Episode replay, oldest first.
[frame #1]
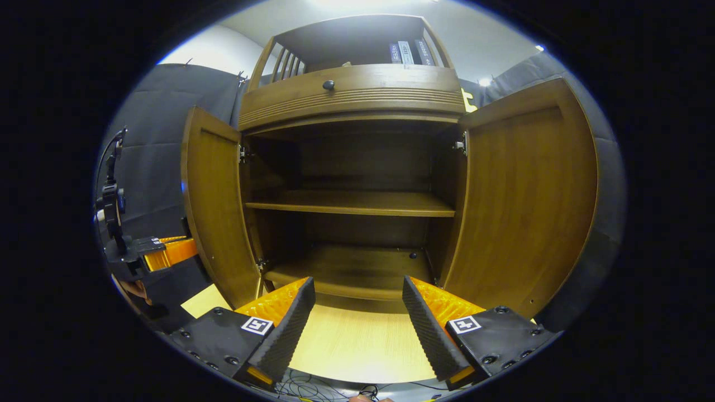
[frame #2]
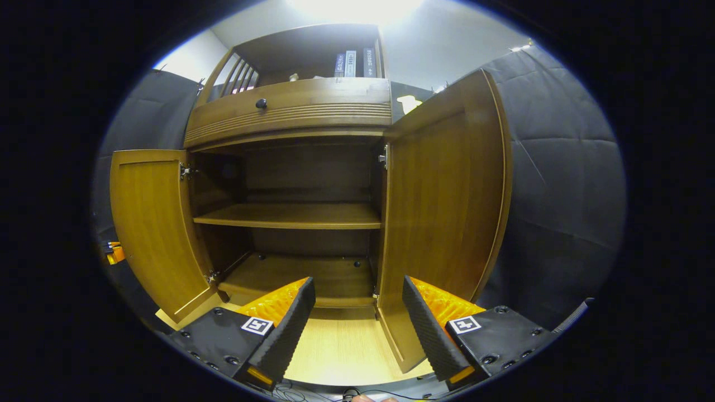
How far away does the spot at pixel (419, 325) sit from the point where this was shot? 0.086 m
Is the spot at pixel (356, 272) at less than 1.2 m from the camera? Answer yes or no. yes
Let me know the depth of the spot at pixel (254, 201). 0.639 m
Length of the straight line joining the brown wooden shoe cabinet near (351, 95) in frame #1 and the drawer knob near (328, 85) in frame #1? 0.052 m
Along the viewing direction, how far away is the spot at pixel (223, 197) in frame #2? 0.497 m
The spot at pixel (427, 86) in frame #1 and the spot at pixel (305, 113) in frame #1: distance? 0.243 m
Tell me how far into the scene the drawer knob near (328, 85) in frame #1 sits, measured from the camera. 0.264 m
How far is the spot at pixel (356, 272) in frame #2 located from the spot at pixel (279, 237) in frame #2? 0.348 m
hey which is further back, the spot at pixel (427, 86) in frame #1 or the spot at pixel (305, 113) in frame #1 the spot at pixel (305, 113) in frame #1
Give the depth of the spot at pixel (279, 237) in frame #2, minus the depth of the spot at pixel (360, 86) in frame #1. 0.404 m
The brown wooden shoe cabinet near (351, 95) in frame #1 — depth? 0.274 m
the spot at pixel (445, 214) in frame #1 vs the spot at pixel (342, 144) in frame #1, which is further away the spot at pixel (342, 144) in frame #1
